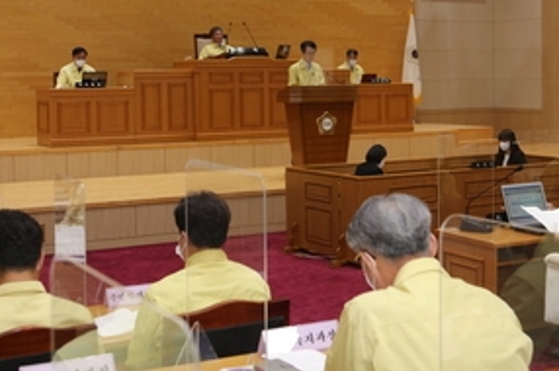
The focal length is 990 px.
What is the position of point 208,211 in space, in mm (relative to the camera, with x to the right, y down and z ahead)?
(-246, 90, 3440)

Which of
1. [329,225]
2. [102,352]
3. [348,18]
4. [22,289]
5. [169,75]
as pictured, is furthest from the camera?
[348,18]

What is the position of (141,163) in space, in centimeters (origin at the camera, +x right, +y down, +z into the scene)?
(-148, -25, 1074)

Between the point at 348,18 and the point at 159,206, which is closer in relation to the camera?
the point at 159,206

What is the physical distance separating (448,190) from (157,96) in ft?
14.1

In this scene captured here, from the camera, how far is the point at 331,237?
7.85 m

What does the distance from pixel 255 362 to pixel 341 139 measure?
6103 mm

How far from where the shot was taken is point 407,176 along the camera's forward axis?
25.7 feet

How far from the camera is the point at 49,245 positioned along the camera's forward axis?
28.4 ft

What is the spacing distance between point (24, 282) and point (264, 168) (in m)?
8.13

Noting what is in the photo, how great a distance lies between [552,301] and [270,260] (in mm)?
4668

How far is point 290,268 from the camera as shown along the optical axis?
25.3ft

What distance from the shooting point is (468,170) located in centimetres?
786

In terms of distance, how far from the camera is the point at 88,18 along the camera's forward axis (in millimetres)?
12355

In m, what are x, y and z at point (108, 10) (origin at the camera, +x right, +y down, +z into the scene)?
(-2.16, -2.21, 12.45)

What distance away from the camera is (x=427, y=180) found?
7.99m

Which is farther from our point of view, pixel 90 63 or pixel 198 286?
pixel 90 63

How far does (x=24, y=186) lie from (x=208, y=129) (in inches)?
90.5

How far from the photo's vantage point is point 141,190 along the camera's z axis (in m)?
9.32

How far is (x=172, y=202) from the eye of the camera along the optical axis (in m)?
8.80

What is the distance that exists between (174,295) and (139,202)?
5362mm

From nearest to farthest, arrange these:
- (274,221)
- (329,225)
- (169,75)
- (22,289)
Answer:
1. (22,289)
2. (329,225)
3. (274,221)
4. (169,75)
